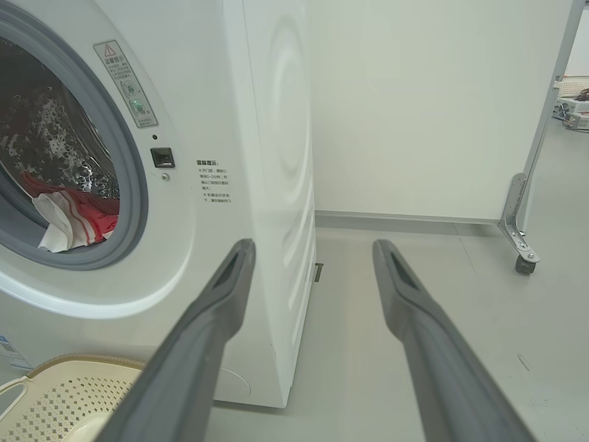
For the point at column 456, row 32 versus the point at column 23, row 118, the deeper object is the point at column 456, row 32.
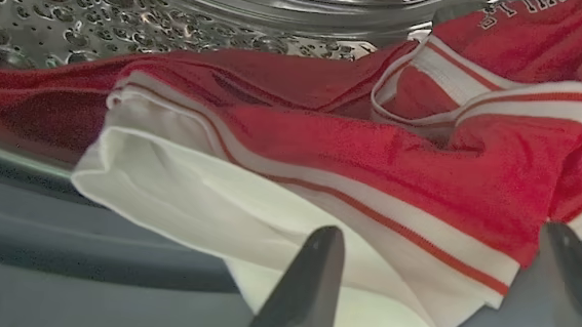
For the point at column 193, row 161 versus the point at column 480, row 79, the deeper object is the point at column 480, row 79.
